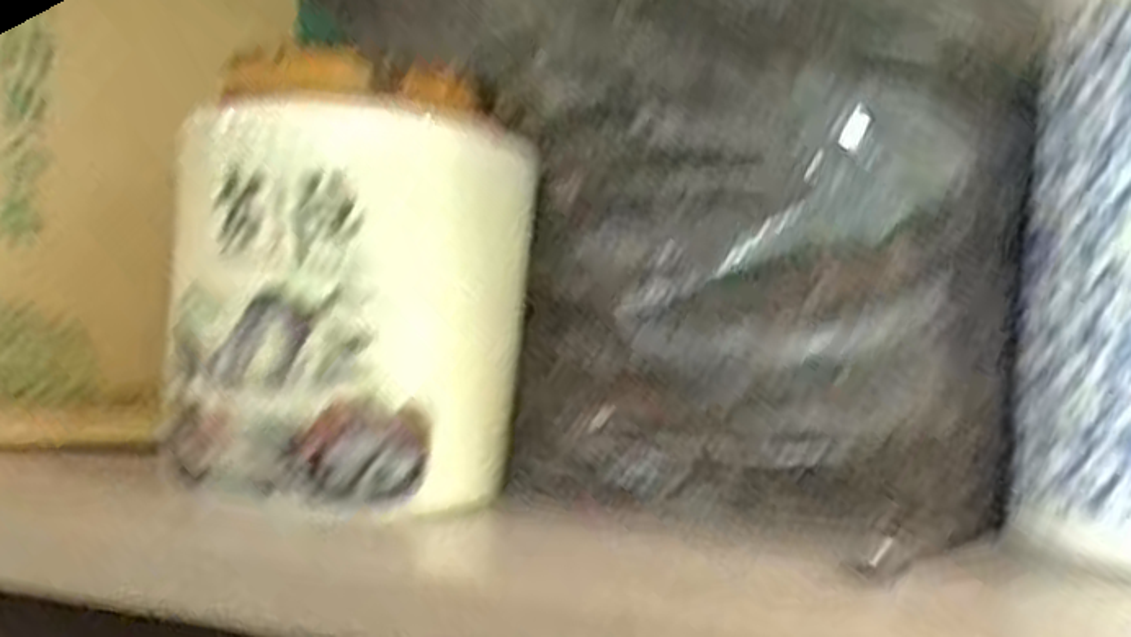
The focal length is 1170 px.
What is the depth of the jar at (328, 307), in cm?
34.1
